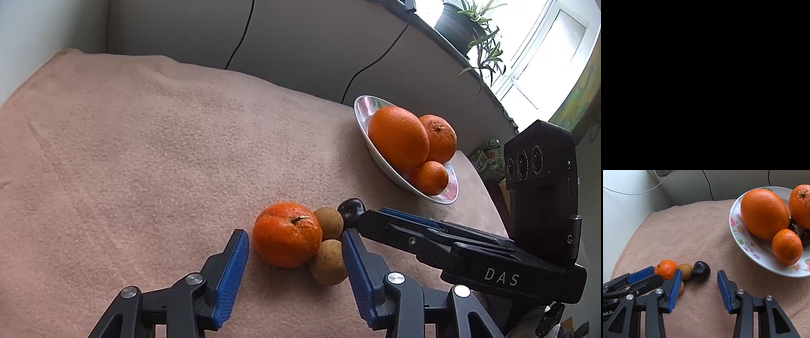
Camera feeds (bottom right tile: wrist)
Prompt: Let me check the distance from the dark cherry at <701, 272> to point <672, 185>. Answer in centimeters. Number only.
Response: 44.6

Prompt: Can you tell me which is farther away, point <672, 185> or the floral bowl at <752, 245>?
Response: point <672, 185>

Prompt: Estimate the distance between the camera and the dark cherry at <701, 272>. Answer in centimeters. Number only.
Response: 12.9

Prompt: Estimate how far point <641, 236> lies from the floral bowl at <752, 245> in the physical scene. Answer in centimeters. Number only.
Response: 35.1

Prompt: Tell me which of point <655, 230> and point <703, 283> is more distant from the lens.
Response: point <655, 230>

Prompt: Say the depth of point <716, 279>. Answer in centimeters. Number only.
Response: 13.6

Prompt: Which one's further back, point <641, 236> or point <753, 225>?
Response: point <641, 236>

